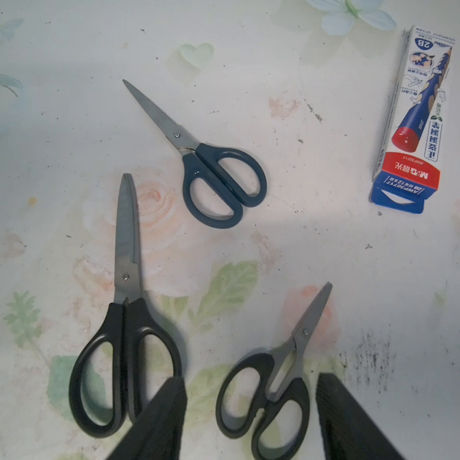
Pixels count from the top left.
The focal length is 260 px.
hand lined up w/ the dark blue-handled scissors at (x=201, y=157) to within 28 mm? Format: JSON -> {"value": false}
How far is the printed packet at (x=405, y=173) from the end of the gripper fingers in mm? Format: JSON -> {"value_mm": 205}
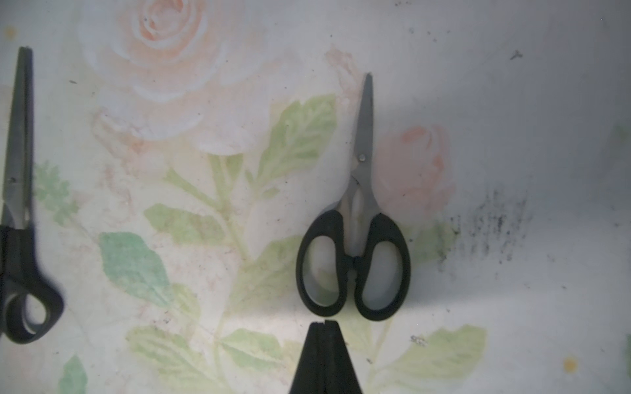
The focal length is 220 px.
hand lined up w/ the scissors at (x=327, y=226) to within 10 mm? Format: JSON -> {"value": false}
